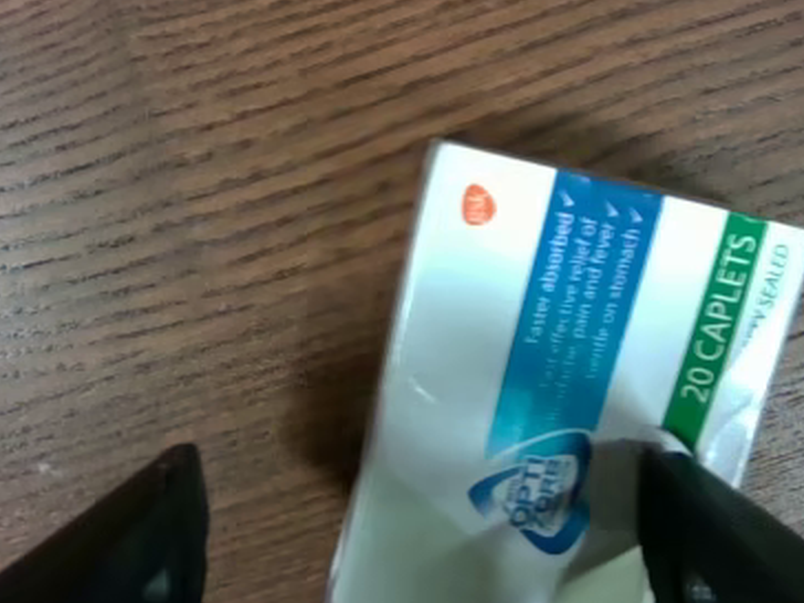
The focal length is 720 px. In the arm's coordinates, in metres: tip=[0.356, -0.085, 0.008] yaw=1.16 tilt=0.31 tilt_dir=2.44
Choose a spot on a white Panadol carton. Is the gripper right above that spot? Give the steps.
White Panadol carton: at (597, 294)
Where the gripper would land: (440, 481)
Gap right in the picture ≈ 0.016 m
Gap up in the picture ≈ 0.028 m
Picture right, in the arm's axes = (cos(yaw), sin(yaw)) = (cos(1.16), sin(1.16)) = (0.399, 0.917)
Picture up, in the arm's axes = (-sin(yaw), cos(yaw)) = (-0.917, 0.399)
Move = gap right * picture right + gap up * picture up = 0.016 * (0.399, 0.917) + 0.028 * (-0.917, 0.399) = (-0.019, 0.026) m
New position = tip + move = (0.356, -0.085) + (-0.019, 0.026) = (0.337, -0.059) m
Length of the move = sqrt((-0.019)^2 + 0.026^2) = 0.032 m
Lined up (within 0.02 m)? 0.032 >= 0.02, so no
